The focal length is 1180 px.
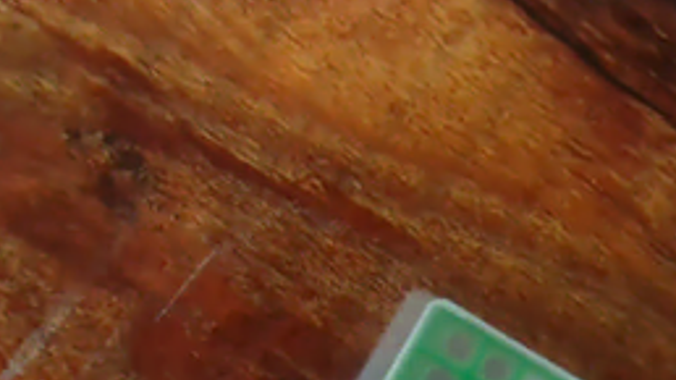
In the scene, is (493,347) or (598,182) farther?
(598,182)

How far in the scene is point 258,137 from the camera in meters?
0.61

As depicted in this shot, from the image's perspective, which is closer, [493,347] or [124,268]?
[493,347]

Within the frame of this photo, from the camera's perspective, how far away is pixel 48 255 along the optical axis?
0.61m

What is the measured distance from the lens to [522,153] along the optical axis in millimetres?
612

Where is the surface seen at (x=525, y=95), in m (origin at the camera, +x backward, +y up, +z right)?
(-0.612, 0.049, 0.097)

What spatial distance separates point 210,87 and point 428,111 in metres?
0.11

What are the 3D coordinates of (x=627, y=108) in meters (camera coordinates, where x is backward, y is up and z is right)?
(-0.613, 0.042, 0.151)

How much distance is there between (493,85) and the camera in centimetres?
61.2

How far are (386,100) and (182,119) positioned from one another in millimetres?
106

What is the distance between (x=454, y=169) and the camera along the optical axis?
61.1cm

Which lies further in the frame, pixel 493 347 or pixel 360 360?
pixel 360 360

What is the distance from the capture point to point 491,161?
0.61 metres

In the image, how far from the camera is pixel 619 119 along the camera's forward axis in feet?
2.01

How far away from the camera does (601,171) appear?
0.61 meters

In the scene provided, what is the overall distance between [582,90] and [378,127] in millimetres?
108

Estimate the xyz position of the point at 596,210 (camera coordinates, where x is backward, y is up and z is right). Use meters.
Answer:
(-0.612, -0.011, 0.134)

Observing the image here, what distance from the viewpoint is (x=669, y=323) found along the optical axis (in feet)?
2.01

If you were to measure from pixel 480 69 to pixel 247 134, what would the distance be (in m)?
0.12

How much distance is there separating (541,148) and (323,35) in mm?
127

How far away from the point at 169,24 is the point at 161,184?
82 millimetres
